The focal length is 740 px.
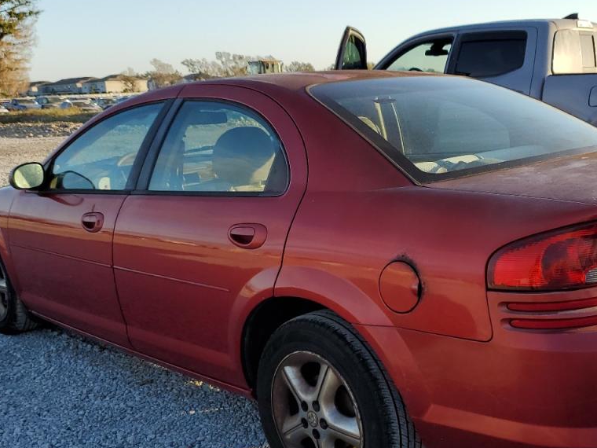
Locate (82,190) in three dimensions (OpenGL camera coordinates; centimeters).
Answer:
(-111, 17, -400)

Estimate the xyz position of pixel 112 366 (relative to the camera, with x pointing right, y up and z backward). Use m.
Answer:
(-1.07, -0.83, -4.35)

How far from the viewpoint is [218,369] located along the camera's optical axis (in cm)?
317

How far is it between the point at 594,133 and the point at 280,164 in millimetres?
1479

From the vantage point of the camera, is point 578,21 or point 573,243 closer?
point 573,243

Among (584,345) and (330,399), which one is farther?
(330,399)

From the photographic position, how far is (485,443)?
2201mm

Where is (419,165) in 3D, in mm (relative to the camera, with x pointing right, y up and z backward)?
(433, 210, -2647)

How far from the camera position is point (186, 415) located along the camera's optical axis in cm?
360

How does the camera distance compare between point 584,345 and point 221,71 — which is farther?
point 221,71

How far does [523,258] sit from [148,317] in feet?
6.49

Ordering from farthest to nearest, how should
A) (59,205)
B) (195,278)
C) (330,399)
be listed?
(59,205), (195,278), (330,399)

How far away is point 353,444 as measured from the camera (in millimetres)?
2560

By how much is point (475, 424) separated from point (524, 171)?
0.93 meters

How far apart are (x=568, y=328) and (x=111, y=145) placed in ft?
8.92

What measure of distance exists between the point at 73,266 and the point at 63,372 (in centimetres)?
70

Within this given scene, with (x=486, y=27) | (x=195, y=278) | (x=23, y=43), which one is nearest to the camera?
(x=195, y=278)

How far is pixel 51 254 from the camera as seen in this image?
4.20 meters

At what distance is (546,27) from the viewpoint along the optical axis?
758cm

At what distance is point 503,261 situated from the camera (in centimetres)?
208

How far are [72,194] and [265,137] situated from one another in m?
1.45

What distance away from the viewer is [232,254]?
2947mm

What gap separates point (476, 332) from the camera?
213 centimetres
